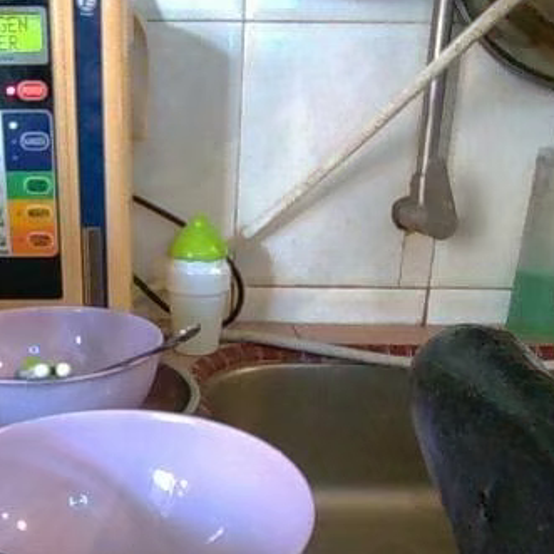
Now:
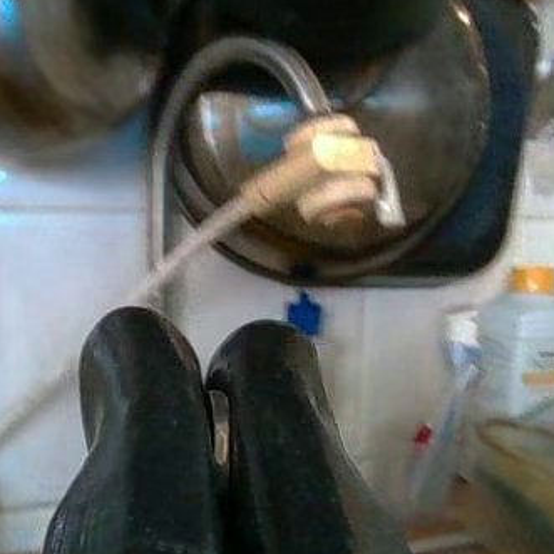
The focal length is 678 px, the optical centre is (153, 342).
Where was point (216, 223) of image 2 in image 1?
[494, 8]
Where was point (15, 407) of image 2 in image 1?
[294, 197]
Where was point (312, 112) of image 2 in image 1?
out of view
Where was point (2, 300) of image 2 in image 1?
[292, 103]
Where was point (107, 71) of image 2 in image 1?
out of view
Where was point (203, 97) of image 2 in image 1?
out of view
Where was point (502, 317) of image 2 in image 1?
out of view
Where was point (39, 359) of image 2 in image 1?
[318, 157]
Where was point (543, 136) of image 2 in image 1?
out of view
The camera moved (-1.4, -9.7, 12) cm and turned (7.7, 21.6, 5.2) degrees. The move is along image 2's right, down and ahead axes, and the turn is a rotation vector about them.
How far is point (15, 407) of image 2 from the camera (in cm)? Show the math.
Match in image 1: (294, 197)
Lens distortion: small
With the camera's turn undone = (294, 197) rotated by (-7.7, -21.6, -5.2) degrees = (26, 291)
Parallax in y = 291 − 407 = -116 px
Pixels from centre = 291 − 342 = -51 px
Depth = (focal length × move down − pixels from centre × move ahead) / parallax = (678 × (-9.7) − (-51) × 12) / (-116) = (-6576.6 − (-612)) / (-116) = -5964.6 / (-116) = 51.4 cm
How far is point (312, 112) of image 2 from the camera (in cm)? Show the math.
Match in image 1: out of view, so can't triangulate
Depth ≈ 38.6 cm
